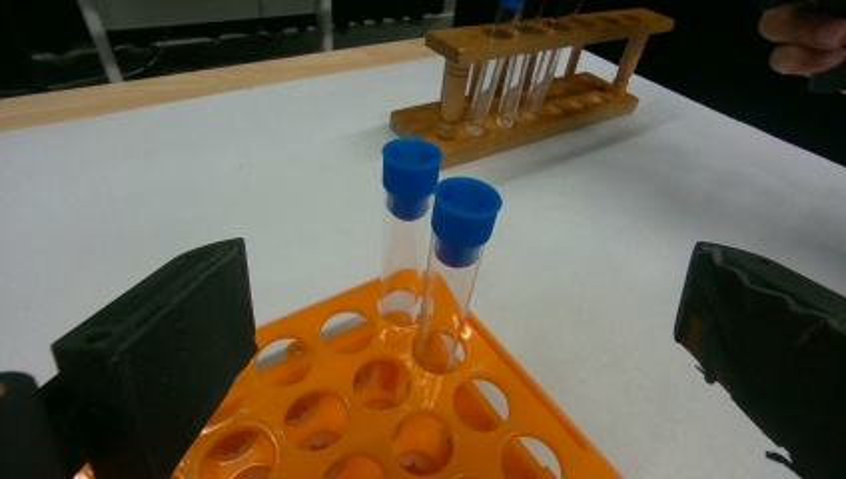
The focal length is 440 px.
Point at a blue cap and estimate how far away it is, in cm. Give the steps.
Position in the image: (412, 154)
Opposite edges: (413, 138), (413, 218)
Size in the image = 218 - 138 = 80 px
Physical size ≈ 2.2 cm
Distance from the camera = focal length * physical size / size in the image = 440 * 2.2 / 80 = 12.1 cm
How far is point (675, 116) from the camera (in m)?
0.430
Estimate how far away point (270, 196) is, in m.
0.272
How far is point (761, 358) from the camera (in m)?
0.066
